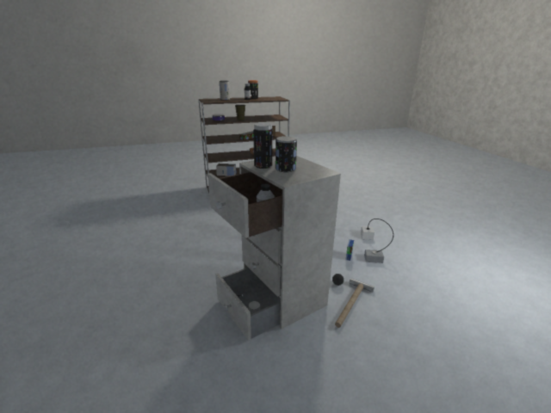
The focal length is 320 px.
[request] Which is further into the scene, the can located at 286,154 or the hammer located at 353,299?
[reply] the hammer
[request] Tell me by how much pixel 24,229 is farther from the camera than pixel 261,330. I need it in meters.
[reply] 0.71 meters
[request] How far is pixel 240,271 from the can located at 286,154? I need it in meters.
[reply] 0.57 meters
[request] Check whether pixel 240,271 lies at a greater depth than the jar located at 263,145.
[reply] yes
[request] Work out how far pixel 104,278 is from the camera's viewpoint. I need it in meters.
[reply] 1.51 meters
